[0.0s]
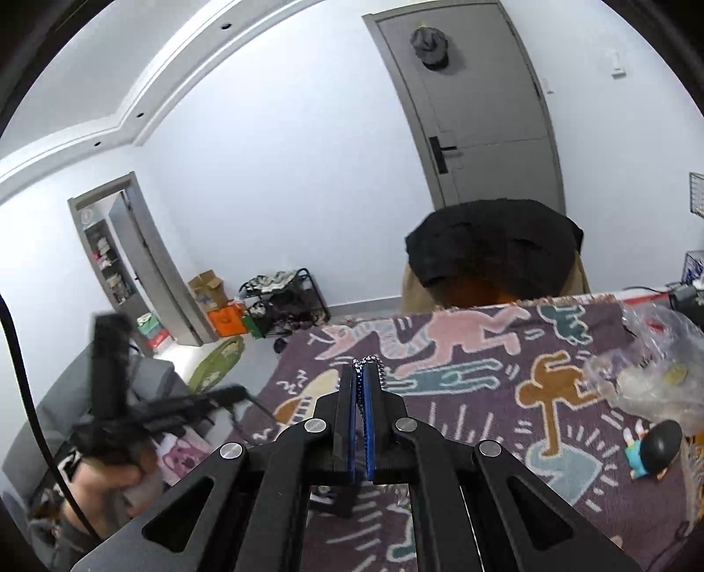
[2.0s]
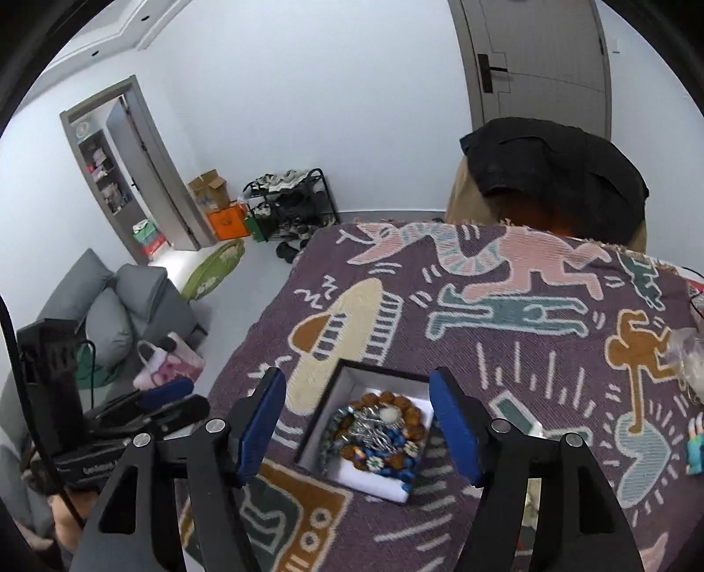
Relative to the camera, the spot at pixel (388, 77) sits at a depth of 1.1 m.
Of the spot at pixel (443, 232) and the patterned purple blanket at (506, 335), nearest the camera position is the patterned purple blanket at (506, 335).
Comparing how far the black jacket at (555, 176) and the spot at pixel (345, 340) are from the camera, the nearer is the spot at pixel (345, 340).
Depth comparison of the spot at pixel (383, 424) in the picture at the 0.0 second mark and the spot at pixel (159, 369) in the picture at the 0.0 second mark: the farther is the spot at pixel (159, 369) in the picture at the 0.0 second mark.
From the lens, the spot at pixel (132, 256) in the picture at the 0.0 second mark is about 2.3 m away.
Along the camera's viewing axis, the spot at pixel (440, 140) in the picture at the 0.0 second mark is 1.3 m out.
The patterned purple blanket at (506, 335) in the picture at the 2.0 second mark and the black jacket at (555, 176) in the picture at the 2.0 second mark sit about 0.4 m from each other.
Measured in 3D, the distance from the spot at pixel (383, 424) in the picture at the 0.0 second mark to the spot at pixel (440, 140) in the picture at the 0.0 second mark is 1.7 m.
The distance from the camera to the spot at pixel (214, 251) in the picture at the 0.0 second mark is 2.2 m.
